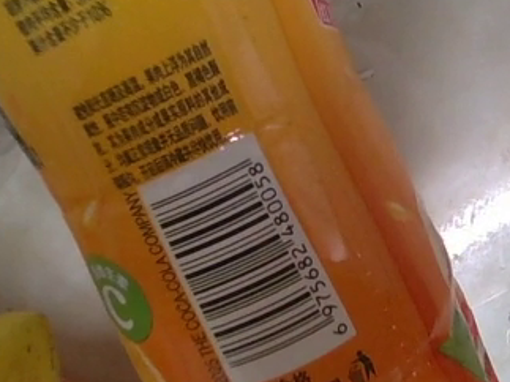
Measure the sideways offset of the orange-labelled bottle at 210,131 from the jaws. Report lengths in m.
0.014 m to the left

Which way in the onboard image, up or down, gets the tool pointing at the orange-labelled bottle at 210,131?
up

